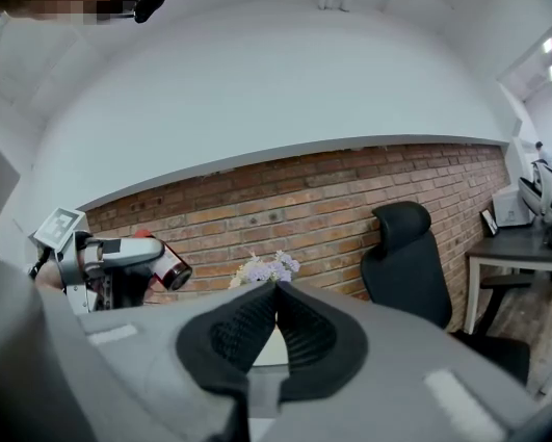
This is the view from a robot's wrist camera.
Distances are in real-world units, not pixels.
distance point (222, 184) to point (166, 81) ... 68.8 cm
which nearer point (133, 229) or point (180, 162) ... point (180, 162)
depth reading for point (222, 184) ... 64.7 cm
